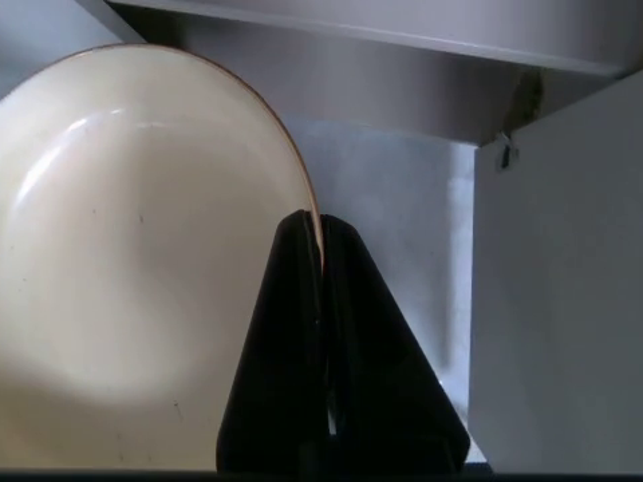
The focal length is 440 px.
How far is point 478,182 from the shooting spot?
2.031 ft

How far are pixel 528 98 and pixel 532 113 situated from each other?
0.028 metres

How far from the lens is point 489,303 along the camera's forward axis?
1.871ft

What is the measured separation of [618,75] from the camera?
0.330 m

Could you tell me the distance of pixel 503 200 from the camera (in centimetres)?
54.1

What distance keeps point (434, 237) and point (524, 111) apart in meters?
0.286

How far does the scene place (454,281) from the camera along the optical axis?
2.535 feet

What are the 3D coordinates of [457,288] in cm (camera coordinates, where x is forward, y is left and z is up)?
(77.4, -23.0, -8.2)

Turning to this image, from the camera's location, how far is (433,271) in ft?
2.532

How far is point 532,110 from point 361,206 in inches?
12.66

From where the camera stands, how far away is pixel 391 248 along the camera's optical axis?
0.770m

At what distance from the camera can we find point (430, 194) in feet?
2.502

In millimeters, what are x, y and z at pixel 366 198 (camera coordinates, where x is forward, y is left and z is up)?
(764, -75, 72)

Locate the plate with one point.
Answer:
[111,255]

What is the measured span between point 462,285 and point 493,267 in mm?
215
